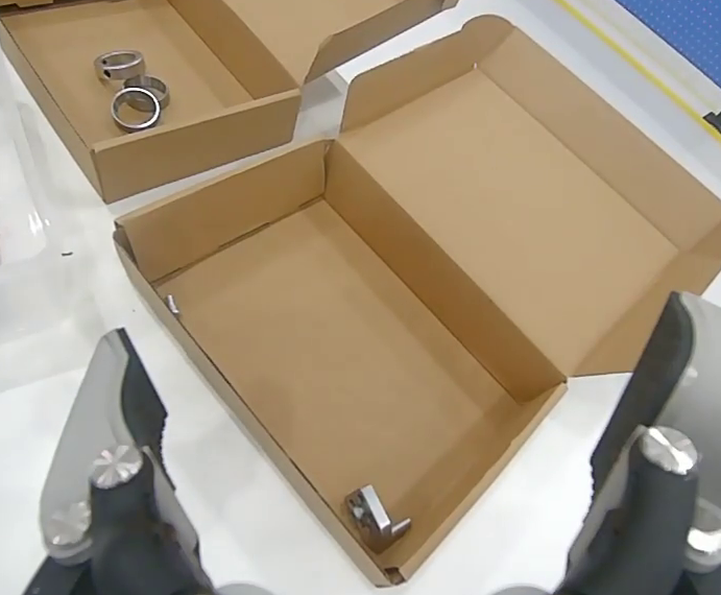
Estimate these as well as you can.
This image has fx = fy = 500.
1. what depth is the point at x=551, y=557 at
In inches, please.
15.7 in
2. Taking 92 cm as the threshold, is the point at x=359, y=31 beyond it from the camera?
no
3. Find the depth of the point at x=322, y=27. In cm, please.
53.7 cm
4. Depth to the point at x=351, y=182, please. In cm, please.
48.8 cm
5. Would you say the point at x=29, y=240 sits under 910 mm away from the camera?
yes
